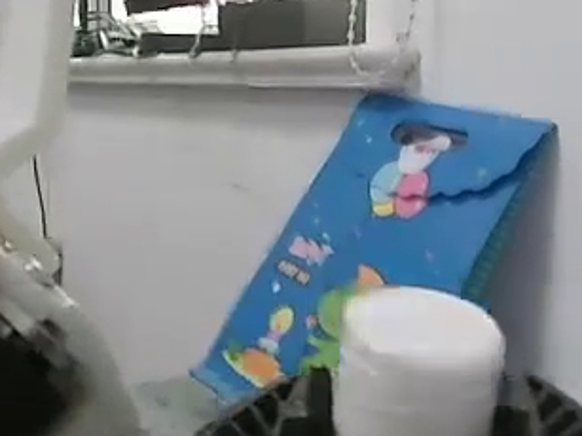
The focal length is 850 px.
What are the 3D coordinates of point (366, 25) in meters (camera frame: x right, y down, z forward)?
(0.062, -0.159, 0.707)

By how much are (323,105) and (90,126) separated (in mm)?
480

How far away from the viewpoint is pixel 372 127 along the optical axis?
65.2 cm

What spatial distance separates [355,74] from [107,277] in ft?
1.866

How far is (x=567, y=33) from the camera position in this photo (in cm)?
53.4

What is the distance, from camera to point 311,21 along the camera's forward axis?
2.552 feet

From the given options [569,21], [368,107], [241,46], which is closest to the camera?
[569,21]

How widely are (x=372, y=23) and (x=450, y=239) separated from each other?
0.740 ft

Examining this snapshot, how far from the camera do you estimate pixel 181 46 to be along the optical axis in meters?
0.967

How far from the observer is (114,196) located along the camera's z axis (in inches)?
43.40

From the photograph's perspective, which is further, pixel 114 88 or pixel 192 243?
pixel 114 88

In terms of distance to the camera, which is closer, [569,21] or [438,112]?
[569,21]

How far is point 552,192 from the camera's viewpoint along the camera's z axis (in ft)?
1.787

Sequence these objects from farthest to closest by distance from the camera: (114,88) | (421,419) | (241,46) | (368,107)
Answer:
(114,88)
(241,46)
(368,107)
(421,419)

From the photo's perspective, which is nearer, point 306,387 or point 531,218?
point 306,387

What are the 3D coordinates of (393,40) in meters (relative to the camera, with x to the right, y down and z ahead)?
(0.080, -0.140, 0.673)

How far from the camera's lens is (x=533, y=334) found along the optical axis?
0.562m

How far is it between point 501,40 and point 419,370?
51.2 cm

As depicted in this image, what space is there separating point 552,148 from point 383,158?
0.133 m

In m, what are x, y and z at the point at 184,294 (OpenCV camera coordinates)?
(-0.116, 0.085, 0.973)

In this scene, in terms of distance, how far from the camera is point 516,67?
22.40 inches

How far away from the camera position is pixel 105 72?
107.2 centimetres

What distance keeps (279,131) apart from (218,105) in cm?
10.8
